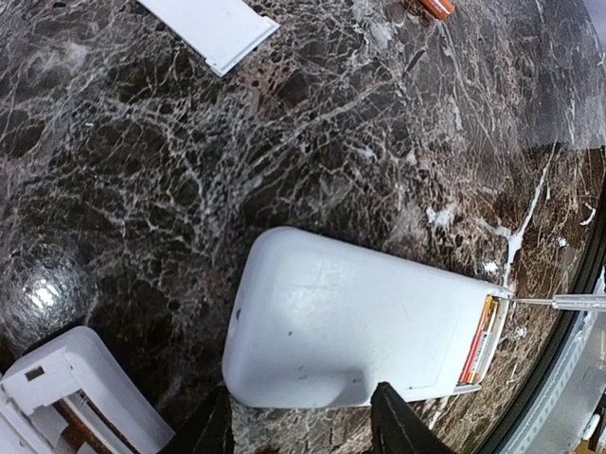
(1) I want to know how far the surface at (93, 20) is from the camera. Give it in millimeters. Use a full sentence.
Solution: From where the picture was taken, the surface at (93, 20) is about 71 millimeters away.
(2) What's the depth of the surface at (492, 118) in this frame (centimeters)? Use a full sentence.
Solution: The surface at (492, 118) has a depth from the camera of 14.0 centimeters.
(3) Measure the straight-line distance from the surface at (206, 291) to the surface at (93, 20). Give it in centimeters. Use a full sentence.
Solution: Between the surface at (206, 291) and the surface at (93, 20), the distance is 9.2 centimeters.
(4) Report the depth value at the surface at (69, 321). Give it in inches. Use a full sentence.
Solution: The z-distance from the camera to the surface at (69, 321) is 3.0 inches.
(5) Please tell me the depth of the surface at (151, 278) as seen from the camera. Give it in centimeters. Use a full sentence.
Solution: Looking through the camera, the surface at (151, 278) is about 8.6 centimeters away.
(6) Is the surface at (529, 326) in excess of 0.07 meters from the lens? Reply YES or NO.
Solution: YES
